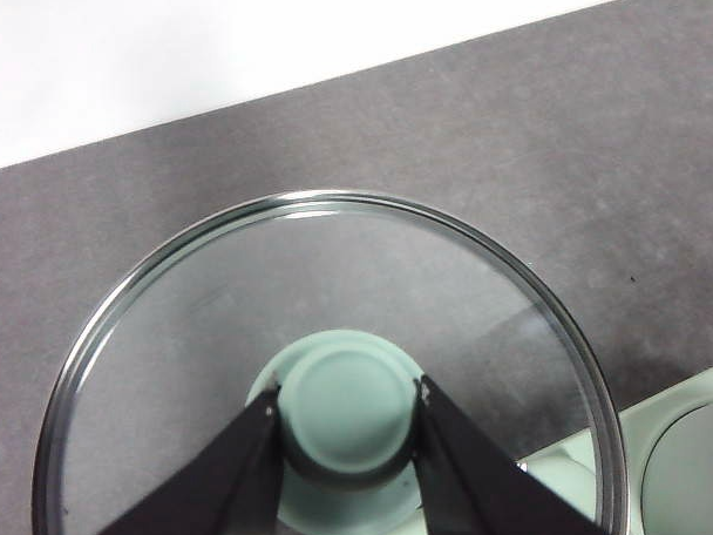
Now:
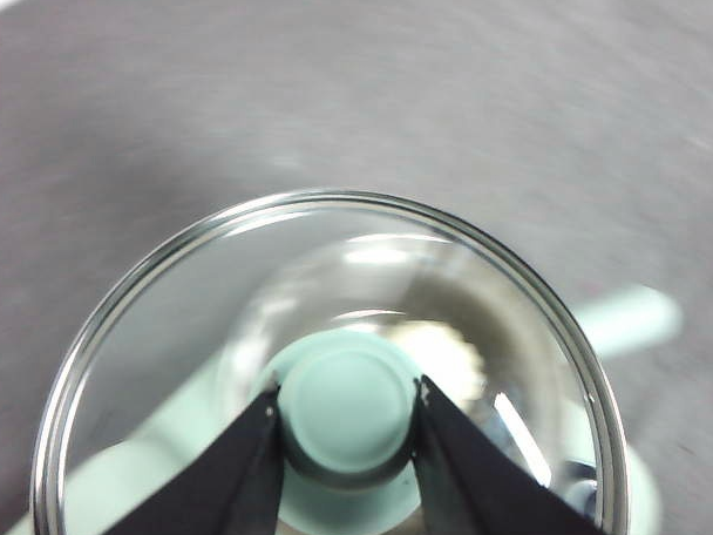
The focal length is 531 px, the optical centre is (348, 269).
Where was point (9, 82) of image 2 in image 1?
[438, 113]
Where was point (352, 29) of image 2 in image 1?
out of view
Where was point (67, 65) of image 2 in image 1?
[485, 112]
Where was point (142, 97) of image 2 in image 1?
[542, 158]
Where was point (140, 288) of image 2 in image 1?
moved
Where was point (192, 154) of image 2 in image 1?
[578, 219]
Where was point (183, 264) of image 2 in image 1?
moved
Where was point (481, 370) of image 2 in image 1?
out of view
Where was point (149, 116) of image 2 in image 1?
[546, 175]
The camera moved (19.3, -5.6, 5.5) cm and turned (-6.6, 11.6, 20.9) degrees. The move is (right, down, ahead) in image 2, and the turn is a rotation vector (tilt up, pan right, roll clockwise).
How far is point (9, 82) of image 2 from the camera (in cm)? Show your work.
Match in image 1: (438, 113)
Lens distortion: small
Corrected for the turn = (438, 113) rotated by (6.6, -11.6, -20.9) degrees = (258, 42)
Shift in x = 258 - 9 = 249 px
Pixels from centre = 258 - 348 = -90 px
Depth = (focal length * move right - pixels from centre * move ahead) / shift = (531 * 19.3 - (-90) * 5.5) / 249 = (10248.3 - (-495)) / 249 = 10743.3 / 249 = 43.1 cm
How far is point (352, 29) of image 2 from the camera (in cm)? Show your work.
Match in image 1: out of view, so can't triangulate
Depth by eye: about 49.4 cm
